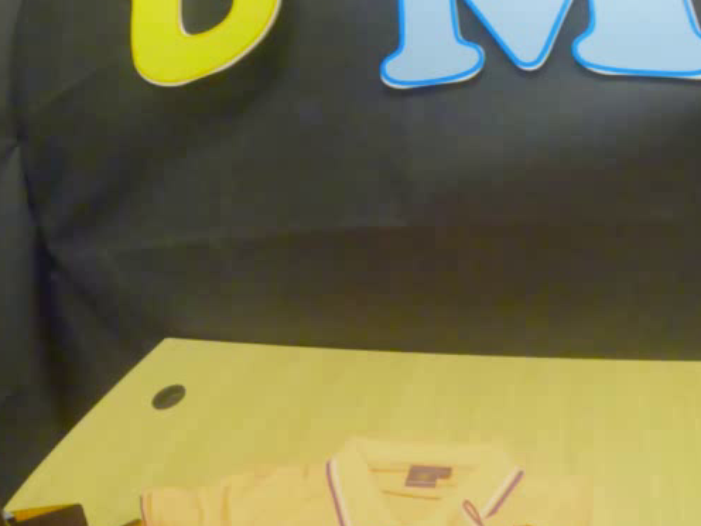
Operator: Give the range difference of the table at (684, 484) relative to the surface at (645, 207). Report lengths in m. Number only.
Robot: -0.136
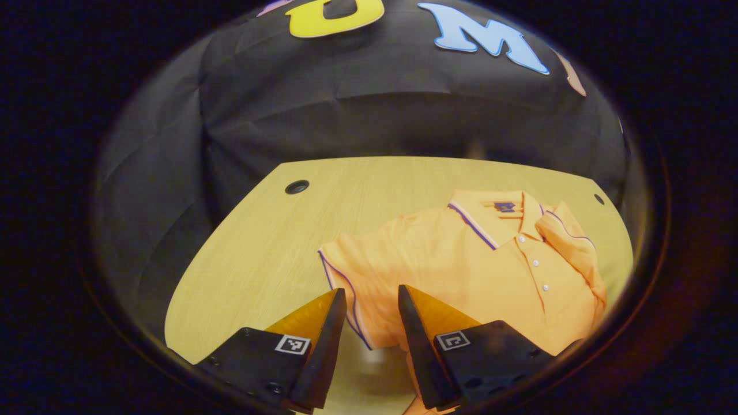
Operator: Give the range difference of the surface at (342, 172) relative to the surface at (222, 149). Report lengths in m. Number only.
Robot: -0.127
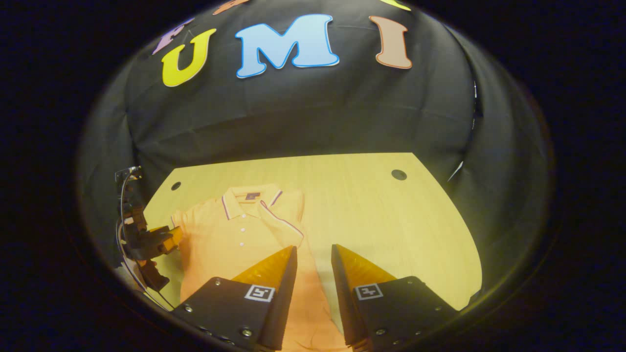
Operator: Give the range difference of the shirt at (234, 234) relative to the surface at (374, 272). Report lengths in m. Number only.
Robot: 0.207
